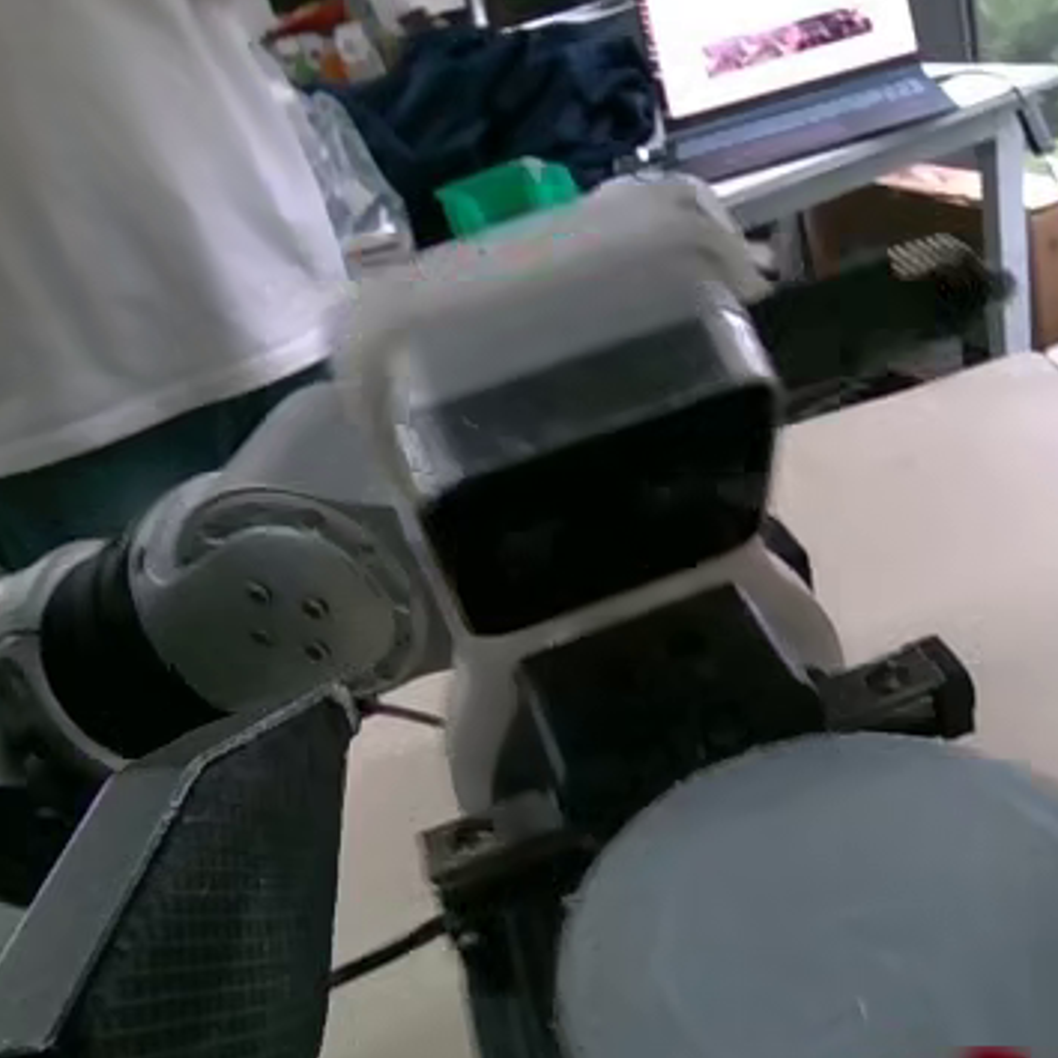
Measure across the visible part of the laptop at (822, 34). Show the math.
True size: about 30.1 cm
Edge pixels: (659, 83), (911, 8)
Size in the image = sqrt((911 - 659)^2 + (83 - 8)^2) = 263 px
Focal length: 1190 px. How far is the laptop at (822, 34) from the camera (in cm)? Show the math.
Distance = focal length * true size / size in the image = 1190 * 30.1 / 263 = 136.2 cm
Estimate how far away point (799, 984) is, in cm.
8.7
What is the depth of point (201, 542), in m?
0.240
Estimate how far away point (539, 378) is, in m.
0.119
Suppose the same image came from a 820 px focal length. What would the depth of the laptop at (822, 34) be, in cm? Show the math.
Distance = focal length * true size / size in the image = 820 * 30.1 / 263 = 93.8 cm
